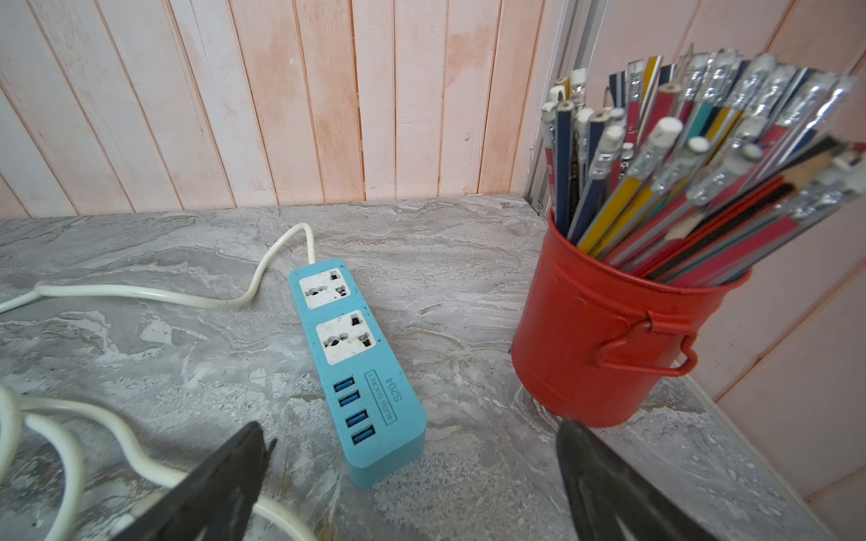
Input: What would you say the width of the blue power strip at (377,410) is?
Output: 1.9 in
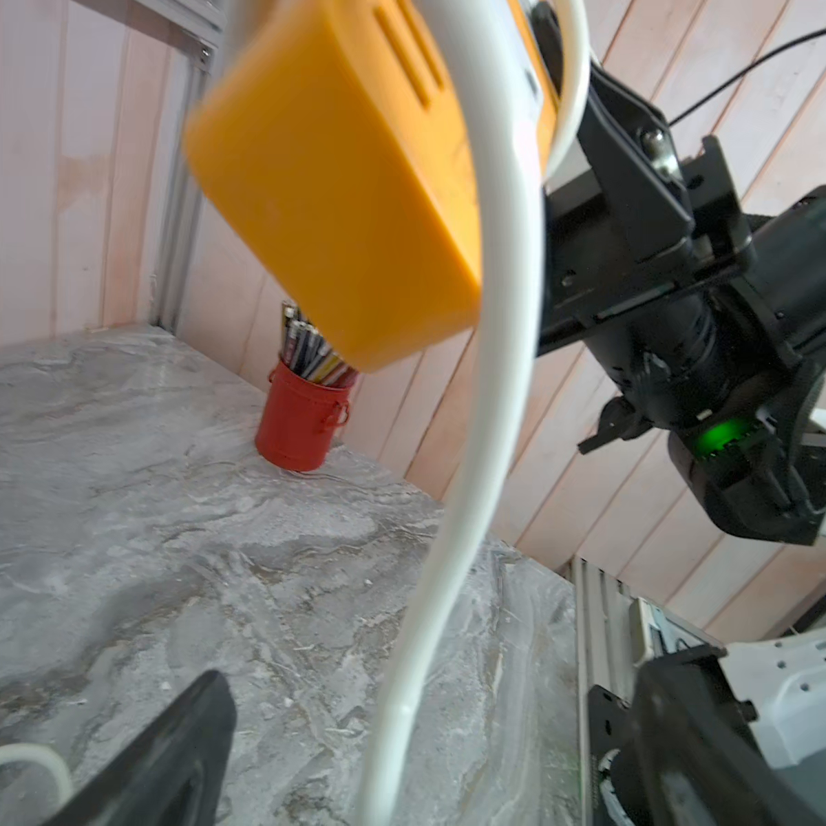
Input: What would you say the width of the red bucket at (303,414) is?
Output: 3.2 in
